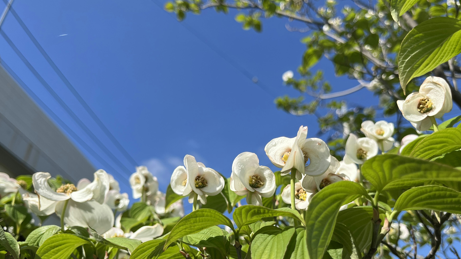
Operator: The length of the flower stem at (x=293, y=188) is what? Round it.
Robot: 3 centimetres
